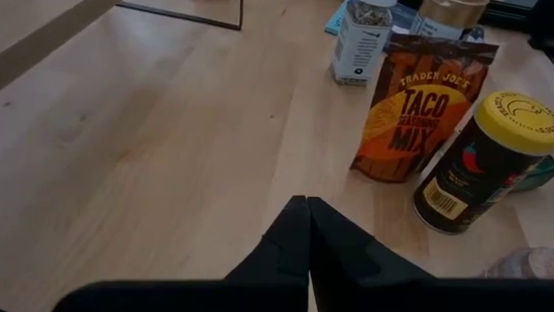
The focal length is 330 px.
Measured in 3D, the distance from the point at (412, 78) to the point at (347, 250) is 7.7 inches.
The Euclidean distance from the point at (462, 59) to the point at (273, 30) measures 11.3 inches.
Comparing the point at (273, 30) with the point at (347, 250), the nearer to the camera is the point at (347, 250).
In this photo, of the point at (412, 78) and the point at (193, 147), the one closer to the camera is the point at (412, 78).
The point at (462, 59) sits 8.7 inches from the camera.
The point at (421, 242) sits 10.0 inches from the camera.
A string stretched from the point at (421, 242) to the point at (193, 147) would measure 8.1 inches.
The point at (530, 35) appears at a camera distance of 22.0 inches.
